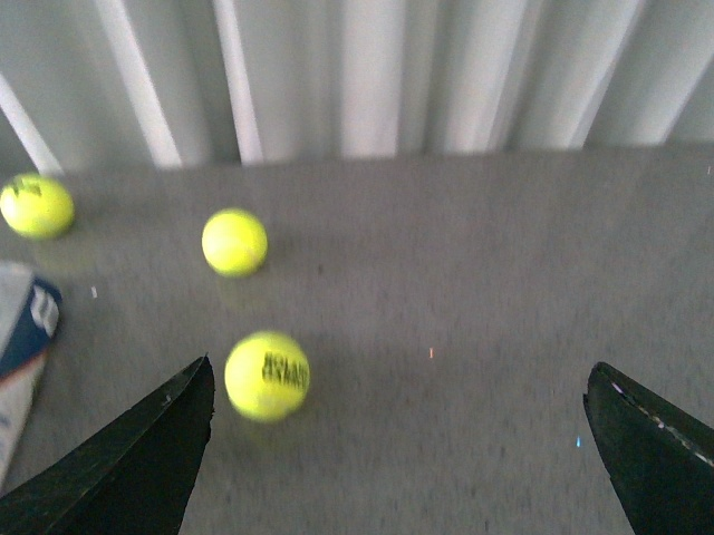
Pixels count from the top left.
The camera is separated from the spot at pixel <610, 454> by 9 cm.
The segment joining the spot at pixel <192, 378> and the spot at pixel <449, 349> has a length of 37 cm.
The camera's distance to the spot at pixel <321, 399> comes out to 39 cm.
